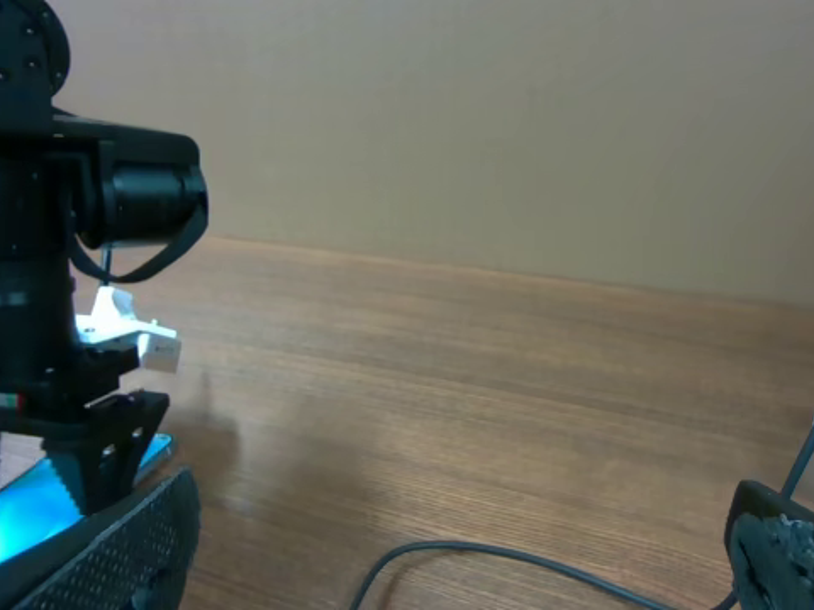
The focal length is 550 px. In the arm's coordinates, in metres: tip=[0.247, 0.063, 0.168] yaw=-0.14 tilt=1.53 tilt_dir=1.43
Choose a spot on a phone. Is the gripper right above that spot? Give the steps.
Phone: at (31, 510)
Going straight down, the gripper lands: below the picture
Error right in the picture ≈ -0.218 m
Error up in the picture ≈ 0.130 m
Picture right, in the arm's axes = (cos(yaw), sin(yaw)) = (cos(-0.14), sin(-0.14)) = (0.990, -0.140)
Picture up, in the arm's axes = (-sin(yaw), cos(yaw)) = (0.140, 0.990)
Move = error right × picture right + error up × picture up = -0.218 × (0.990, -0.140) + 0.130 × (0.140, 0.990) = (-0.198, 0.159) m
Goal = tip + move = (0.247, 0.063) + (-0.198, 0.159) = (0.049, 0.222) m
Length of the move = √((-0.198)² + 0.159²) = 0.254 m
Lined up (within 0.02 m)? 0.254 ≥ 0.02, so no
